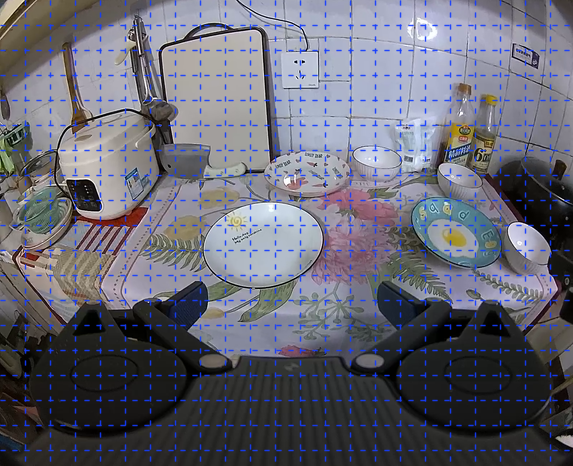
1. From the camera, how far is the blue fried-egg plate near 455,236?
45.2cm
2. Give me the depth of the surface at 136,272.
43.8cm
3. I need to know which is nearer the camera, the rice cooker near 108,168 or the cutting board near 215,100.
The rice cooker
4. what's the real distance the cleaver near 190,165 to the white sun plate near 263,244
34.5cm
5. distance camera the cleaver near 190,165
66.6cm
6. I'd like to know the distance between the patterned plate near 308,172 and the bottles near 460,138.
40.7cm
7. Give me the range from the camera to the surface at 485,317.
6.9cm
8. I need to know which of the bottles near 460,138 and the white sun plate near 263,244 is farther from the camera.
The bottles
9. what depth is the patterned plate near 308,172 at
65.8cm
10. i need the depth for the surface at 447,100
54.9cm
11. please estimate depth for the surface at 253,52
51.4cm
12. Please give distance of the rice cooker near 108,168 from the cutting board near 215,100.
29.8cm
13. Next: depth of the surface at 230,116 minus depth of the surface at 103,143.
16.0cm
